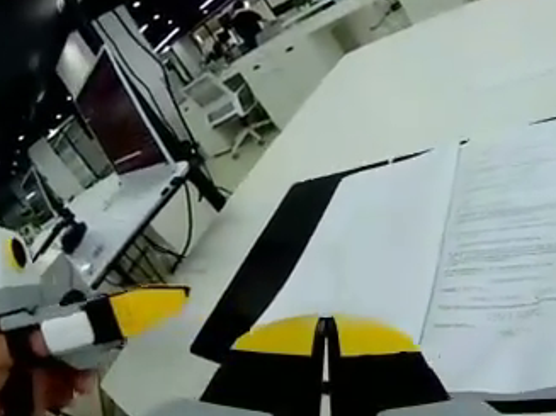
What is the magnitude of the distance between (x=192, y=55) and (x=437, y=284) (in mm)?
6034

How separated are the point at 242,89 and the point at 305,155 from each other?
2.774 metres

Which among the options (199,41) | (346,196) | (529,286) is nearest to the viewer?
(529,286)

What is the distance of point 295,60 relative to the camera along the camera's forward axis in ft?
8.447

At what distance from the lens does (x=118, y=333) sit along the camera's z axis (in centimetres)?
19.5

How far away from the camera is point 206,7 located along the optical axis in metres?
5.409

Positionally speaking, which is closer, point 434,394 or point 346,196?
point 434,394

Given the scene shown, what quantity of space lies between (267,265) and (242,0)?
19.793 ft

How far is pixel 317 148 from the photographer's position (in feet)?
2.153

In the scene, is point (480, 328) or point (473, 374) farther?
point (480, 328)

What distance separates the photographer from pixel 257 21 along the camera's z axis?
467.7 cm

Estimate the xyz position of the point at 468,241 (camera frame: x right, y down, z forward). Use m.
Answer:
(0.162, 0.033, 0.278)

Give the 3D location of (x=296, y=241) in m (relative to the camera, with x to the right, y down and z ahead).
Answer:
(0.024, 0.044, 0.465)

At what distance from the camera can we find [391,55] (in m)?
0.839

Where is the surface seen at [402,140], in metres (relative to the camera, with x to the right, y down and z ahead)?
(0.180, -0.097, 0.493)

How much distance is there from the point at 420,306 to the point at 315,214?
0.794ft

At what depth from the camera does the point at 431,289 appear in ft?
0.888

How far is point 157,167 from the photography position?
60.9 cm

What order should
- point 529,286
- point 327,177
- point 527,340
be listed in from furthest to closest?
point 327,177
point 529,286
point 527,340

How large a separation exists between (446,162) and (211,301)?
0.351 m

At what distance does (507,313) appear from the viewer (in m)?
0.207

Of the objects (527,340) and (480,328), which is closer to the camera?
(527,340)

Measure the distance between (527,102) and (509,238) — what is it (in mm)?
232
